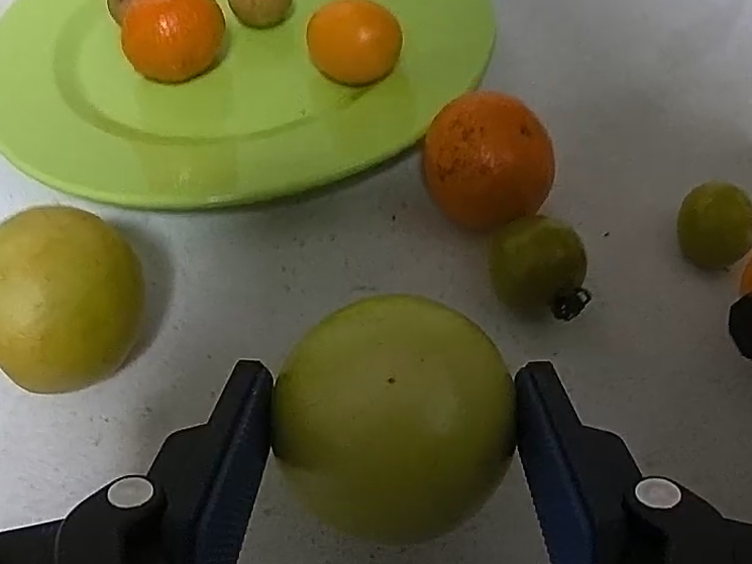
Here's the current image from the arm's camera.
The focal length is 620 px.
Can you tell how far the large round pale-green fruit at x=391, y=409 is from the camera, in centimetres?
Roughly 10 centimetres
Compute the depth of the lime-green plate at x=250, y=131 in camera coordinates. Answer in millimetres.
Roughly 213 millimetres
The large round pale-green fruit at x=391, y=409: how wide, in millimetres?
Roughly 43 millimetres
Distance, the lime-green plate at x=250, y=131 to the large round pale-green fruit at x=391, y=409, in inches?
Roughly 6 inches
